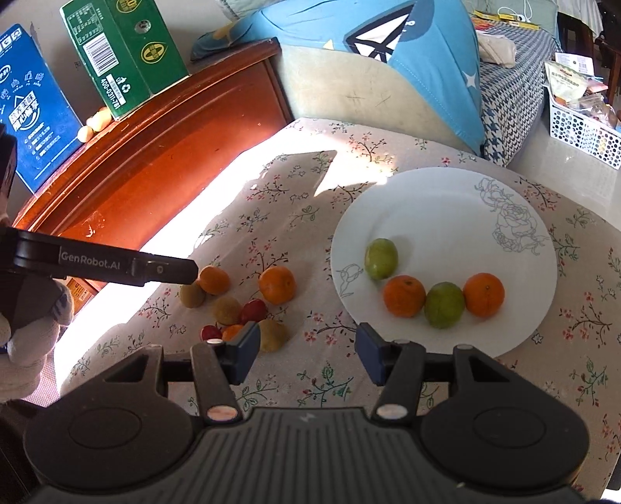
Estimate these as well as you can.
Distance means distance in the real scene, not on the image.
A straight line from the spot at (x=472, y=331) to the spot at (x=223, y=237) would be 28.5 cm long.
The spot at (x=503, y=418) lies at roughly 4.6 cm from the camera.
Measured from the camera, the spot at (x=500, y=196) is 23.4 cm away.
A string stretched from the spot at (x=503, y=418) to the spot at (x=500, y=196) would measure 25.9 cm.
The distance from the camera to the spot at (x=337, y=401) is 19.0 cm.
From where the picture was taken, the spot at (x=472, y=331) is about 18.0 cm away.
